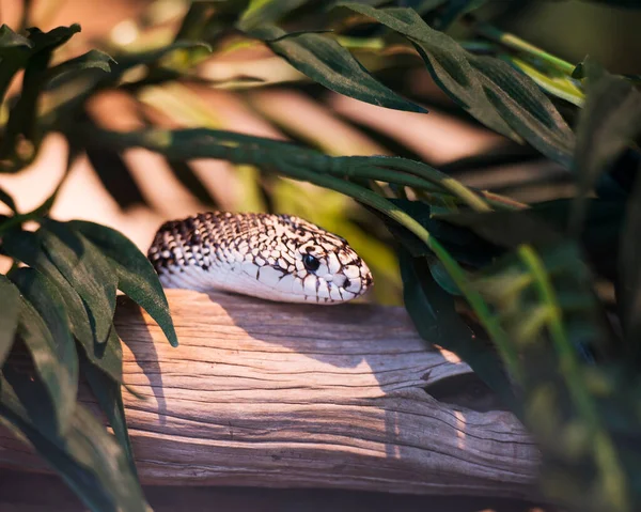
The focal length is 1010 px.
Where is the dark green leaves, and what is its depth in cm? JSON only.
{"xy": [331, 66], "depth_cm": 26.7}
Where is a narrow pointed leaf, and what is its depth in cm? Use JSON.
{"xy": [484, 84], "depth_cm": 25.2}
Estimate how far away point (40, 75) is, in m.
0.275
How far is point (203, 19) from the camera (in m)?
0.334
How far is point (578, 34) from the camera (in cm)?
36.7
